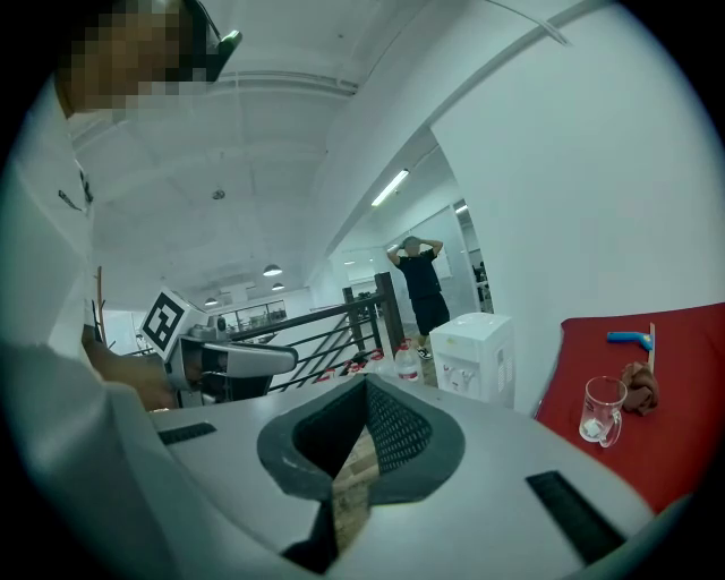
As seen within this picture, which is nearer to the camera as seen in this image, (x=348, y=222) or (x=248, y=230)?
(x=348, y=222)

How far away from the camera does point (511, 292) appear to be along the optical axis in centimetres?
76.9

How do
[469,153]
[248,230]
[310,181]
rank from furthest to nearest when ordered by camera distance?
1. [248,230]
2. [310,181]
3. [469,153]

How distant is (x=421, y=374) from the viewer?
1577 mm

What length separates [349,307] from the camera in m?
1.781

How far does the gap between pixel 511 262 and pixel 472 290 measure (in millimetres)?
2543

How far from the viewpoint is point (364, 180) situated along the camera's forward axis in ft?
5.550

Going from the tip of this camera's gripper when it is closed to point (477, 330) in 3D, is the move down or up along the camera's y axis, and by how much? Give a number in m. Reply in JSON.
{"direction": "down", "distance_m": 0.099}

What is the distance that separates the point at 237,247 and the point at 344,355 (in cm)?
435.3

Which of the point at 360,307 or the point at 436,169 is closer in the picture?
the point at 360,307

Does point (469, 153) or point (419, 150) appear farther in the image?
point (419, 150)

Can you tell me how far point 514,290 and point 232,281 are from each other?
256.78 inches

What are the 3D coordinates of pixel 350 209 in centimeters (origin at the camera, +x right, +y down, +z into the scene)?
(-18.6, -109.7, 209.0)

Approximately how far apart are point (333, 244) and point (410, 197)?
2058 millimetres

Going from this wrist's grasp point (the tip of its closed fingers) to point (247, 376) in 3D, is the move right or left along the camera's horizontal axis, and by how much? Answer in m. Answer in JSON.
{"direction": "left", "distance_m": 0.134}

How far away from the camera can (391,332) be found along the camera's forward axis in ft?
6.530

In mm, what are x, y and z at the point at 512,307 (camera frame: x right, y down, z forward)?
(817, 80, 773)

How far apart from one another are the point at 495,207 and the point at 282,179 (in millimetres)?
3583

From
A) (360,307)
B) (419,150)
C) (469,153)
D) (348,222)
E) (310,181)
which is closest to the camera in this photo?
(469,153)

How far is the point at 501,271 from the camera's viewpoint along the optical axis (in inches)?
31.51

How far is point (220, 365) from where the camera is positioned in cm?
15.9

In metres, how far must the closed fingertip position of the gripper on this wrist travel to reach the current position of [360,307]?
1.735

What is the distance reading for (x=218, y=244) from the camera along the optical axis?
3.742 metres

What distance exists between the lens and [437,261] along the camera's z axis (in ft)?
11.587

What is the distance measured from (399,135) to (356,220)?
1407 mm

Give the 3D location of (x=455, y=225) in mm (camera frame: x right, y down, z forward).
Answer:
(1779, -1314, 2991)

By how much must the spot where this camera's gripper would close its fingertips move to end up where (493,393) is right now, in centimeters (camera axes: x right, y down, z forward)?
(54.0, 36.5, 44.5)
